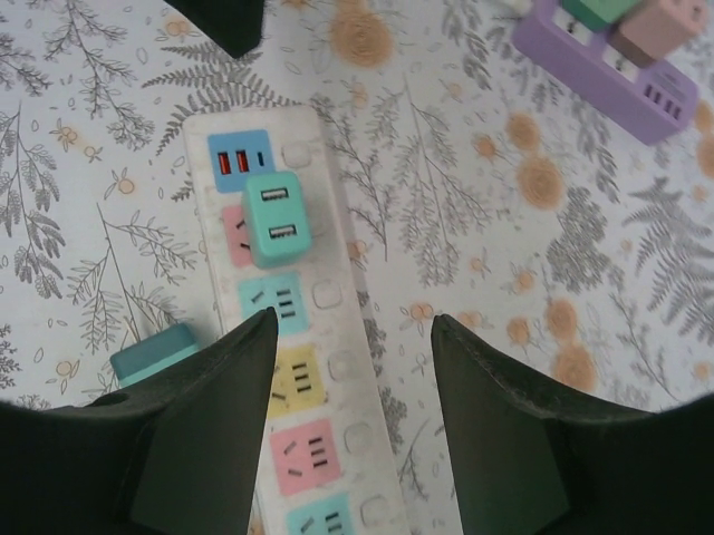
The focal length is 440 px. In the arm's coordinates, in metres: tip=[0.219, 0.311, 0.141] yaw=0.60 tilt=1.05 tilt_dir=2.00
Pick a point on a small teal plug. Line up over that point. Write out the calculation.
Small teal plug: at (162, 350)
Where the gripper would land: (304, 327)
Error right in the picture ≈ -0.074 m
Error up in the picture ≈ -0.014 m
Picture right, in the arm's axes = (cos(yaw), sin(yaw)) = (cos(0.60), sin(0.60)) = (0.825, 0.565)
Picture up, in the arm's axes = (-sin(yaw), cos(yaw)) = (-0.565, 0.825)
Move = error right * picture right + error up * picture up = -0.074 * (0.825, 0.565) + (-0.014) * (-0.565, 0.825) = (-0.053, -0.053) m
Target = tip + move = (0.219, 0.311) + (-0.053, -0.053) = (0.166, 0.258) m
Distance to move = sqrt((-0.053)^2 + (-0.053)^2) = 0.075 m
Lined up before the move (within 0.02 m)? 0.075 >= 0.02, so no
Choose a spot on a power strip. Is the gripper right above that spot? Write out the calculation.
Power strip: at (328, 482)
Where the gripper would land: (304, 327)
Error right in the picture ≈ 0.016 m
Error up in the picture ≈ -0.085 m
Picture right, in the arm's axes = (cos(yaw), sin(yaw)) = (cos(0.60), sin(0.60)) = (0.825, 0.565)
Picture up, in the arm's axes = (-sin(yaw), cos(yaw)) = (-0.565, 0.825)
Move = error right * picture right + error up * picture up = 0.016 * (0.825, 0.565) + (-0.085) * (-0.565, 0.825) = (0.061, -0.061) m
Target = tip + move = (0.219, 0.311) + (0.061, -0.061) = (0.280, 0.250) m
Distance to move = sqrt(0.061^2 + (-0.061)^2) = 0.086 m
Lined up (within 0.02 m)? 0.086 >= 0.02, so no
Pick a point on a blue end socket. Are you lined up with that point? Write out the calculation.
Blue end socket: at (241, 155)
Where the gripper would land: (304, 327)
Error right in the picture ≈ -0.039 m
Error up in the picture ≈ 0.095 m
Picture right, in the arm's axes = (cos(yaw), sin(yaw)) = (cos(0.60), sin(0.60)) = (0.825, 0.565)
Picture up, in the arm's axes = (-sin(yaw), cos(yaw)) = (-0.565, 0.825)
Move = error right * picture right + error up * picture up = -0.039 * (0.825, 0.565) + 0.095 * (-0.565, 0.825) = (-0.086, 0.056) m
Target = tip + move = (0.219, 0.311) + (-0.086, 0.056) = (0.133, 0.367) m
Distance to move = sqrt((-0.086)^2 + 0.056^2) = 0.103 m
Lined up (within 0.02 m)? 0.103 >= 0.02, so no
